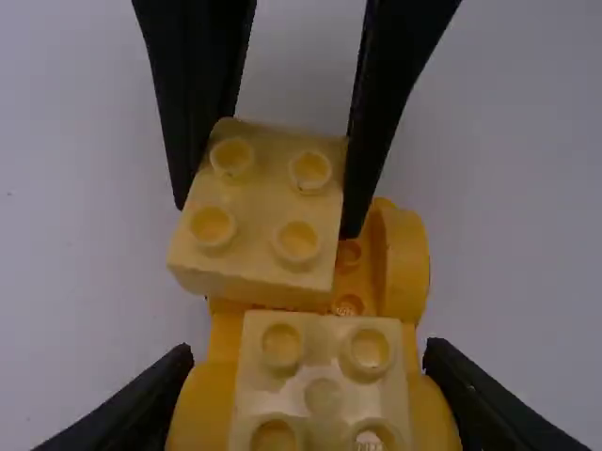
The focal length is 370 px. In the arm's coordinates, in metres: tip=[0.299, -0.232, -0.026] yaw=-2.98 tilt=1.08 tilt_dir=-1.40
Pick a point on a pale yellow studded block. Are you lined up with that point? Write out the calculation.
Pale yellow studded block: at (322, 397)
Spot straight below the gripper: (310, 362)
Error right in the image ≈ 0.002 m
Error up in the image ≈ -0.013 m
Image right, in the arm's axes = (cos(yaw), sin(yaw)) = (cos(-2.98), sin(-2.98)) = (-0.987, -0.161)
Image up, in the arm's axes = (-sin(yaw), cos(yaw)) = (0.161, -0.987)
Move = error right · image right + error up · image up = 0.002 · (-0.987, -0.161) + (-0.013) · (0.161, -0.987) = (-0.004, 0.013) m
New position = tip + move = (0.299, -0.232) + (-0.004, 0.013) = (0.295, -0.219) m
Length of the move = √((-0.004)² + 0.013²) = 0.014 m
Lined up (within 0.02 m)? 0.014 < 0.02, so yes
